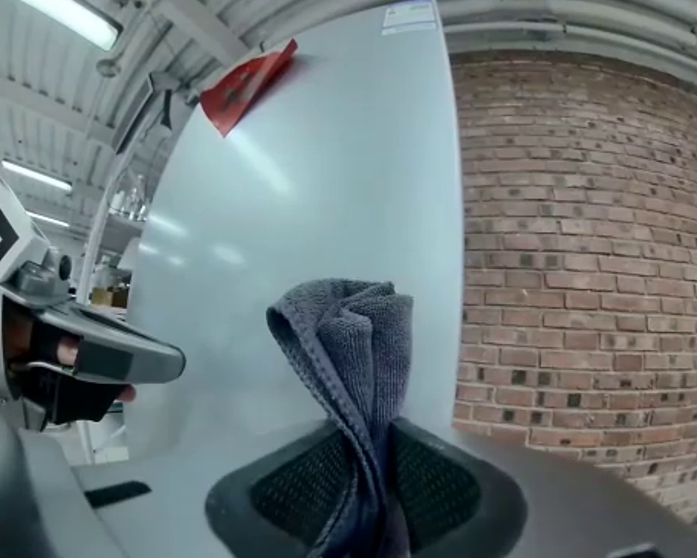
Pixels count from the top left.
[request] Would the cloth at [350, 355] be farther from the viewpoint than pixel [363, 161]? True or false?
[reply] false
[request] Quick one: depth of pixel [314, 294]? Reply in plain English.
[reply] 11.2 cm from the camera.
[request] Which would the camera see as farther away: pixel [321, 230] or pixel [282, 161]? Reply in plain English.
[reply] Pixel [282, 161] is farther.
[request] Camera distance of pixel [346, 210]? Reply in plain English.
[reply] Close to 15.3 cm.
